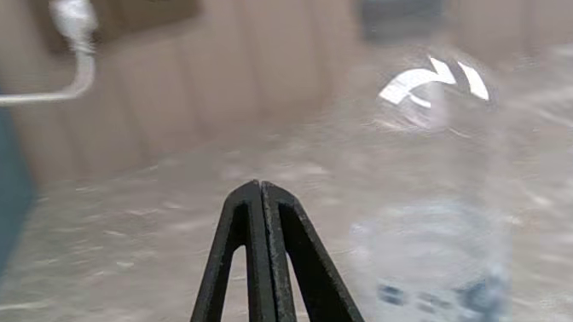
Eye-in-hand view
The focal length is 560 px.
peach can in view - No
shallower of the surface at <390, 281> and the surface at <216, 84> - The surface at <390, 281>
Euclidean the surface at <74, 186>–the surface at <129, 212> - 12 centimeters
